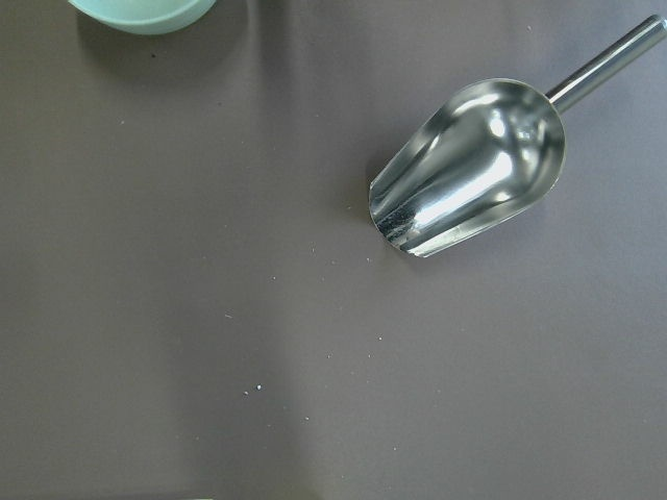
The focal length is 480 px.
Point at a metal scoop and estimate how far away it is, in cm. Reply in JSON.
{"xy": [469, 171], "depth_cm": 36.0}
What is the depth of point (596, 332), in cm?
38.2
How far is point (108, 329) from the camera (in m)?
0.380
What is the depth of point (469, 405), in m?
0.380
